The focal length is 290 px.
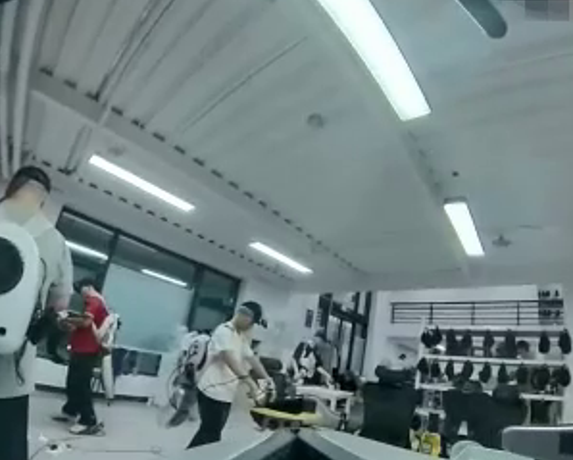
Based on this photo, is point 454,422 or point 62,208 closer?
point 454,422

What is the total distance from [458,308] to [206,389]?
6305mm

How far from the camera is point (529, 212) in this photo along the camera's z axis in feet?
8.66

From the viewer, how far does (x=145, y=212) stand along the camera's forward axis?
427.0 cm

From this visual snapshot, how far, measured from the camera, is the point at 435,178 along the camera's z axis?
2.63m

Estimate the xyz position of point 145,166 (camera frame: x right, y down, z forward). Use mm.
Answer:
(-1590, -756, 3146)

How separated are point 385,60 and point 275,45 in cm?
79.3

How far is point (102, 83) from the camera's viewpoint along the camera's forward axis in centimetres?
218.2

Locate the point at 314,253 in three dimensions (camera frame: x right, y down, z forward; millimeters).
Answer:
(436, 354, 4511)

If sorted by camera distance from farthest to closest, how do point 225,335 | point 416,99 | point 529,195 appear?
point 529,195 > point 225,335 > point 416,99

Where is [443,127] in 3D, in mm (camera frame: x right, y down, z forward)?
(1202, -828, 2098)

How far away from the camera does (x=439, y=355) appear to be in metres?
3.49

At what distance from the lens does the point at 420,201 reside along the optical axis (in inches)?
118.90

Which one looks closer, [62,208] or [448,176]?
[448,176]

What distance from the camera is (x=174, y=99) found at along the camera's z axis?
2.32m

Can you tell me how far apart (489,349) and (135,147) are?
15.470 feet

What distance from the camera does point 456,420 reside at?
2695 mm

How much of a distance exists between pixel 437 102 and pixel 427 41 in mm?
494

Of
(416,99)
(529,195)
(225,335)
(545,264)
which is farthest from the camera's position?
(545,264)

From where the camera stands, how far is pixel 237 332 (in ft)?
6.76

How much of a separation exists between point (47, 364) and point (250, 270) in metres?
3.55

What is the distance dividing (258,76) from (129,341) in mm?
3943
